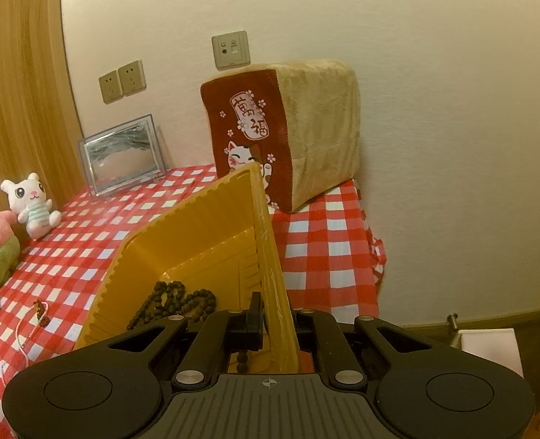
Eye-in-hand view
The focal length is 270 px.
(1) Which sits further from the lens, the striped shirt @ [39, 215] or the ribbed yellow plastic tray @ [197, 237]?
Solution: the striped shirt
(2) Using depth, how far is the red-and-white checked tablecloth @ [323, 244] from the ribbed yellow plastic tray @ [197, 237] (m)?
Solution: approximately 0.157 metres
(3) Need depth of the spot at [177, 198] from the camera. (Unit: m)
Solution: approximately 0.540 metres
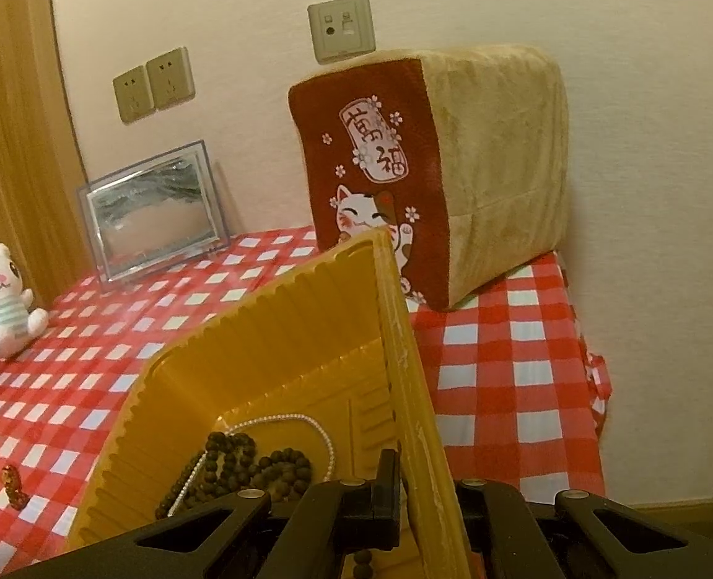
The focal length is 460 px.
(4) Which sits further from the lens, the spot at [311, 354] or the spot at [650, 532]?
Solution: the spot at [311, 354]
(5) Using depth, how far is the spot at [98, 186] from the spot at [551, 519] (m)?
Solution: approximately 0.721 metres
(6) Need depth of the spot at [627, 20] from the camera. (Unit: m)
Solution: approximately 0.442 metres
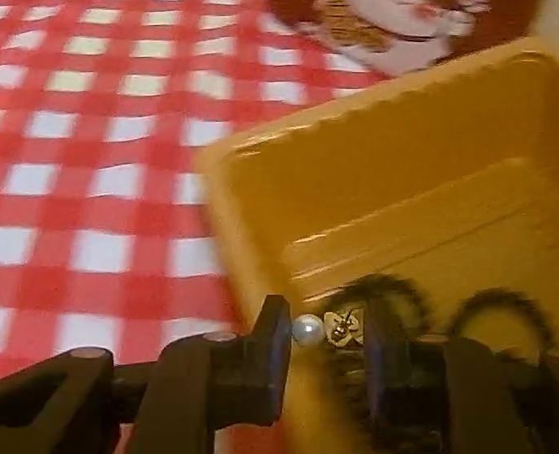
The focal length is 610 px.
(7) Which sits further from the lens, the spot at [191, 130] or the spot at [309, 121]?
Solution: the spot at [191, 130]
(8) Using depth, how far is the spot at [161, 107] from the spot at [404, 128] (m)?
Solution: approximately 0.177 metres
(9) Need depth of the spot at [404, 128] from the camera. (Unit: m)
Solution: approximately 0.306 metres
